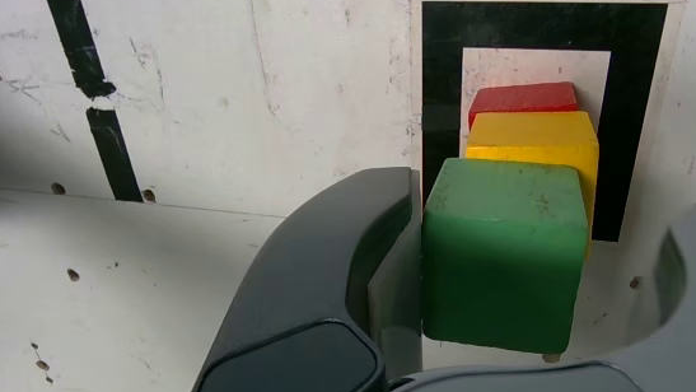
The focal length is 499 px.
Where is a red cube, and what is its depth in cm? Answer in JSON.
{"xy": [523, 95], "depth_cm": 19.6}
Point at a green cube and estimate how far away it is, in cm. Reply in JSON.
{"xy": [503, 256], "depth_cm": 11.6}
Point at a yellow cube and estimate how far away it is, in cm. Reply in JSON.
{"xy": [539, 133], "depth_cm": 15.7}
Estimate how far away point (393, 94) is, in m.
0.229
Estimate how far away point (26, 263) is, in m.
0.343
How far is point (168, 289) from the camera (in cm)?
32.5
